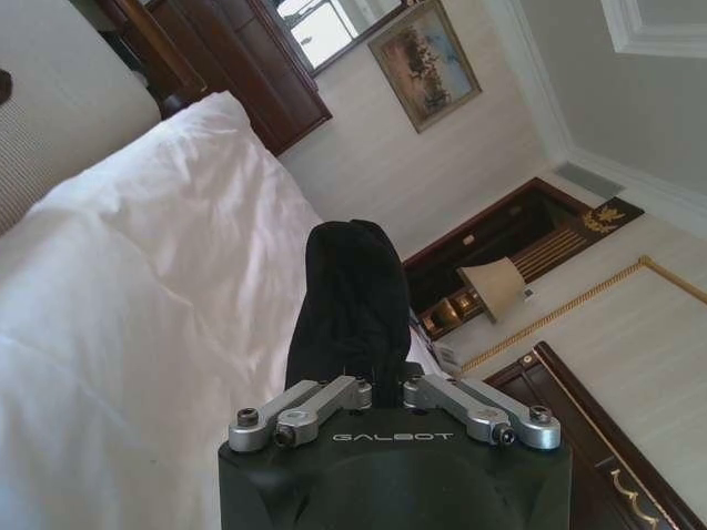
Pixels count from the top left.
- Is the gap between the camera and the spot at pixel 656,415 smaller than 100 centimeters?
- nope
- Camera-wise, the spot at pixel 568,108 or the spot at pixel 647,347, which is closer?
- the spot at pixel 647,347
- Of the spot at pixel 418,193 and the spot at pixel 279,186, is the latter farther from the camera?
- nope
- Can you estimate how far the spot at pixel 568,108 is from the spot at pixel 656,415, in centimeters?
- ~250 centimeters
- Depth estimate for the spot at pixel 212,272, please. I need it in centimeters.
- ~64 centimeters
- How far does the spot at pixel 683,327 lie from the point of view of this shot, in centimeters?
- ~221 centimeters
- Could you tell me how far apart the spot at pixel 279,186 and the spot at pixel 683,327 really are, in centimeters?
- ~217 centimeters
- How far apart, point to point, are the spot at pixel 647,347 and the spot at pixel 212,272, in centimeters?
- ~238 centimeters
